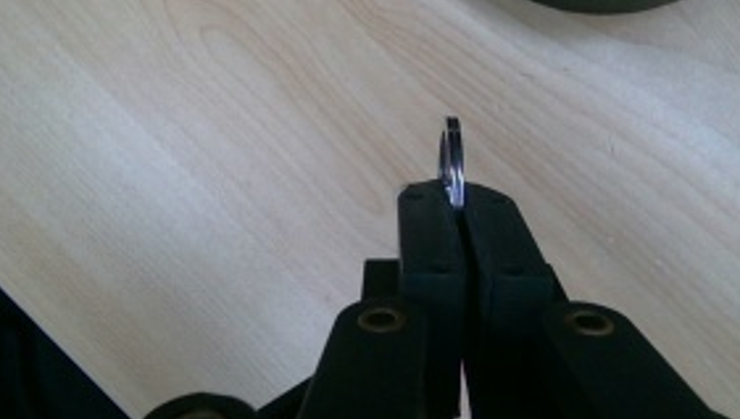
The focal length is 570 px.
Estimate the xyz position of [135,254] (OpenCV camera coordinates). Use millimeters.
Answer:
(-95, 18, 240)

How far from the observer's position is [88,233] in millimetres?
243

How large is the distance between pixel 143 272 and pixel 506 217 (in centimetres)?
18.7

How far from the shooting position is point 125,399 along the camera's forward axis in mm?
241

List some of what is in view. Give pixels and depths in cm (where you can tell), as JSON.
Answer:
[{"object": "wooden table", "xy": [175, 93], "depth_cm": 23.7}, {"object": "thin metal split ring", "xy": [449, 154]}]

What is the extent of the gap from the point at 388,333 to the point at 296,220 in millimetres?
163

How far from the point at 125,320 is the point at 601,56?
218mm

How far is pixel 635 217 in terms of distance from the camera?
0.704 feet

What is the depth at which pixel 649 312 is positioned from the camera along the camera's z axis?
0.704 ft

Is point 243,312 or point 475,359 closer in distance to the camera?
point 475,359

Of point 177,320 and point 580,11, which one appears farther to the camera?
point 177,320

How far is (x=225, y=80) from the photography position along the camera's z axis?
23.5 cm

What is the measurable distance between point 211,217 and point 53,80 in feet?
0.29

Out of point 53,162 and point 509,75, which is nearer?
point 509,75

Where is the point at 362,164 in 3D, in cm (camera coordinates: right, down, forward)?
(-0.3, -1.8, 22.8)

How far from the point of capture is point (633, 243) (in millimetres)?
215

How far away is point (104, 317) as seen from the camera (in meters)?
0.24

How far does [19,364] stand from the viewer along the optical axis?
1.008ft
